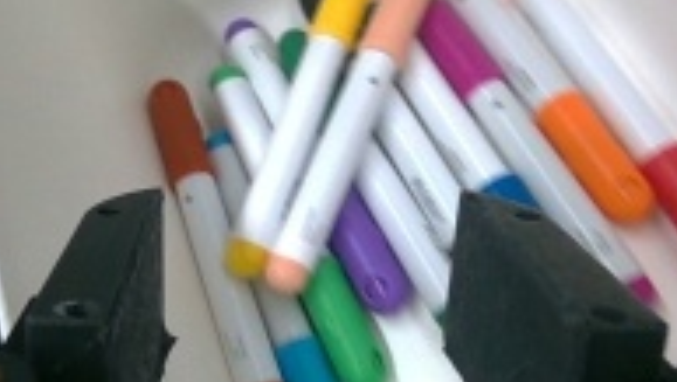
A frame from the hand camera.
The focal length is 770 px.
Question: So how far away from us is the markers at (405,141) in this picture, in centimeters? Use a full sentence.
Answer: From the lens, the markers at (405,141) are about 26.9 centimetres away.

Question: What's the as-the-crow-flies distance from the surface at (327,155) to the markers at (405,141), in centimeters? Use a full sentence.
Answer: Measured in 3D, the distance from the surface at (327,155) to the markers at (405,141) is 2.8 centimetres.

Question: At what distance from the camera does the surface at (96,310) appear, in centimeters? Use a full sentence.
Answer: The image puts the surface at (96,310) at a depth of 7.3 centimetres.

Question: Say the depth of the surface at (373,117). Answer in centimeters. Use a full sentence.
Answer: In this image, the depth of the surface at (373,117) is roughly 27.1 centimetres.

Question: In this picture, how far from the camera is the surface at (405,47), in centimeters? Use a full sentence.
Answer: The camera sees the surface at (405,47) at a depth of 27.5 centimetres.

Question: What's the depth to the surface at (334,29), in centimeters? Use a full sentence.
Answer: The surface at (334,29) sits 26.9 centimetres from the camera.

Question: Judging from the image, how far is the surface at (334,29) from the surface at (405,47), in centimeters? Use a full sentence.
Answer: Taking depth into account, the surface at (334,29) and the surface at (405,47) are 2.6 centimetres apart.

